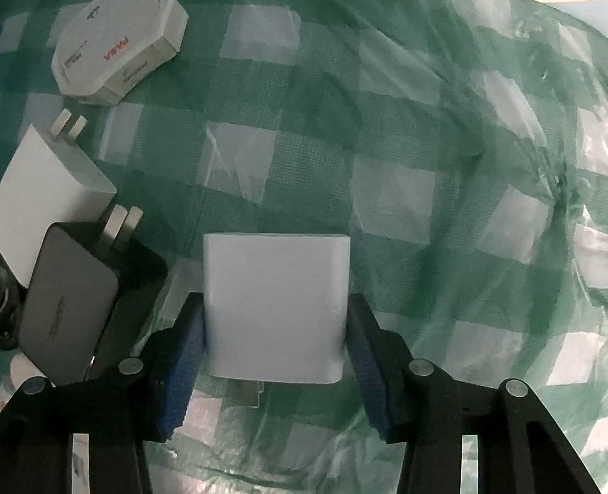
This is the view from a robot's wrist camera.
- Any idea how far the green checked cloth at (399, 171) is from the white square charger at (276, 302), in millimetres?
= 72
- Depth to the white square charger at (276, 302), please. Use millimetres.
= 104
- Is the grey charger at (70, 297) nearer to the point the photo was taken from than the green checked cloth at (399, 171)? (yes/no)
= yes
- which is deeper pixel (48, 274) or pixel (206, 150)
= pixel (206, 150)
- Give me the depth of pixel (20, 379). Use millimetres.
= 119
